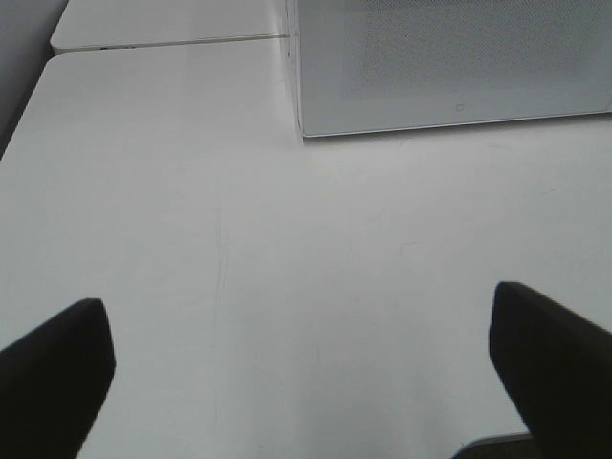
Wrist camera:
<question>Is the gap between the camera and the surface at 115,165 smaller than 1 meter? True or false?</question>
<answer>True.</answer>
<question>Does the gap between the lens and the surface at 415,382 exceed 0.74 meters? True or false?</question>
<answer>False.</answer>
<question>Depth of the surface at 250,393 from the viewer? Roughly is fine.</question>
<answer>0.36 meters.</answer>
<question>The surface at 115,165 from the surface at 148,37, distance? Roughly is fine.</question>
<answer>0.28 meters.</answer>
<question>From the camera's point of view, which is nearer: the surface at 517,91 or the surface at 148,37?</question>
<answer>The surface at 517,91.</answer>
<question>What's the distance from my viewpoint to the surface at 411,95? Roughly is fine.</question>
<answer>0.50 meters.</answer>
